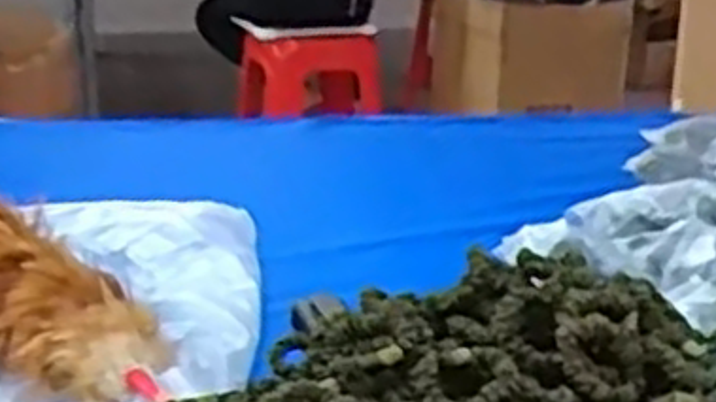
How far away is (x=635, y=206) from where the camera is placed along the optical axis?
1.29m

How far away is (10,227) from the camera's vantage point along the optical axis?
1.01 meters

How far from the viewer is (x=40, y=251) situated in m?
0.98

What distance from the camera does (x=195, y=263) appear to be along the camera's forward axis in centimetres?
113.0

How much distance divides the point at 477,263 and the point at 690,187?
432 millimetres

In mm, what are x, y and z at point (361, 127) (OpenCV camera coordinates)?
(6, -99, 1721)

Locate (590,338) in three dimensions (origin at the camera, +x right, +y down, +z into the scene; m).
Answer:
(0.152, 0.090, 0.812)

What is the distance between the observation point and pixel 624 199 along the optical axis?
51.54 inches

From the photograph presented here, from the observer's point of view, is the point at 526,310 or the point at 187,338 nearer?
the point at 526,310

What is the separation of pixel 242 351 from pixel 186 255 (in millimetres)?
184

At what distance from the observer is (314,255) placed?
50.28 inches

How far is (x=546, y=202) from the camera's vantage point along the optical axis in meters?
1.40

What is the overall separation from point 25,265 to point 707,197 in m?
0.65

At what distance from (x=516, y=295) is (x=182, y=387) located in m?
0.23

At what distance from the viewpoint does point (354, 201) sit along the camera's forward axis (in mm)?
1632

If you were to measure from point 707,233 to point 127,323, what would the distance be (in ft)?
1.78

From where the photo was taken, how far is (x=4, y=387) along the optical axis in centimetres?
94.7

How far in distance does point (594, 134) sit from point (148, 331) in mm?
929

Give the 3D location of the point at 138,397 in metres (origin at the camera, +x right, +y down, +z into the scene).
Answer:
(-0.149, 0.134, 0.867)
